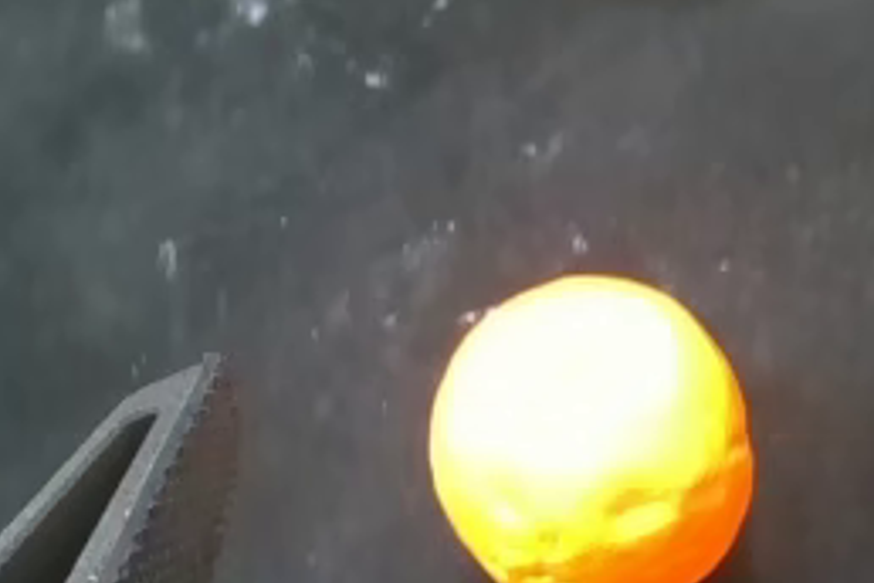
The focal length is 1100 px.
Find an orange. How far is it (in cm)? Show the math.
Location: (587, 442)
Edge pixels: (462, 534), (724, 359)
Span in pixels = sqrt((724 - 462)^2 + (534 - 359)^2) = 315 px
Physical span ≈ 6.7 cm
Distance = focal length * physical span / span in pixels = 1100 * 6.7 / 315 = 23.4 cm
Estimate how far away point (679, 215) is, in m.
0.313
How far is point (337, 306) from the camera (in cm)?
32.5
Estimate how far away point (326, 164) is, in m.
0.347
